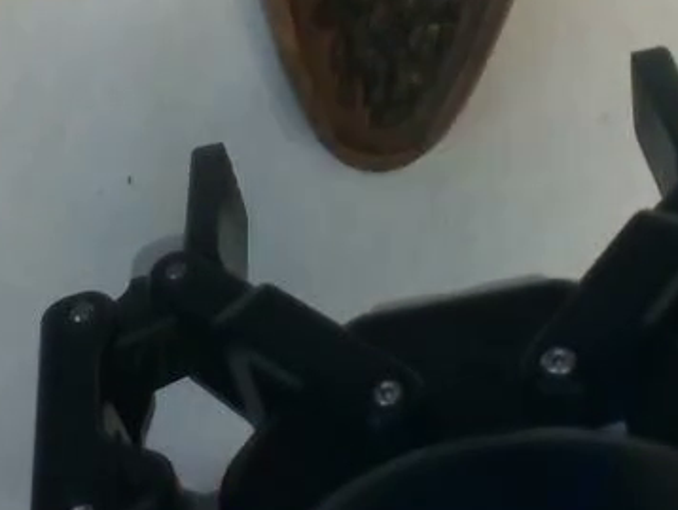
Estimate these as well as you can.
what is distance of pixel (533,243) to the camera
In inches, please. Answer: 15.3 inches
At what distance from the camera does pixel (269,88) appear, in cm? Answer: 36.1 centimetres
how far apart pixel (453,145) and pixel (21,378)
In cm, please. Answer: 18.1 centimetres
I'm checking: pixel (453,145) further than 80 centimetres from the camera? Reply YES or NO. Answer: NO
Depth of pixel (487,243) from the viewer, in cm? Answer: 38.8 centimetres
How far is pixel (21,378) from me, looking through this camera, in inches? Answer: 16.6 inches
